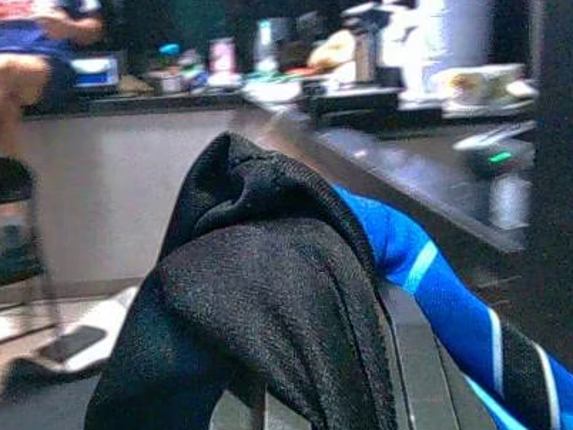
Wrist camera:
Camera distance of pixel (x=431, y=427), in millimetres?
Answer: About 72 mm
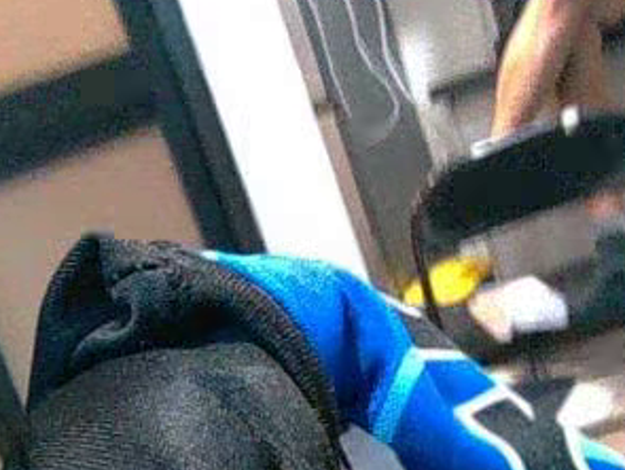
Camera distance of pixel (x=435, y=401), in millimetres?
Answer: About 122 mm
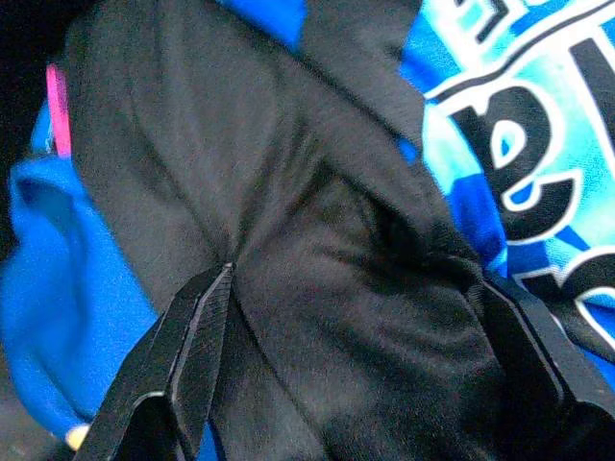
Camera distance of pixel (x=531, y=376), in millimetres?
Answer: About 79 mm
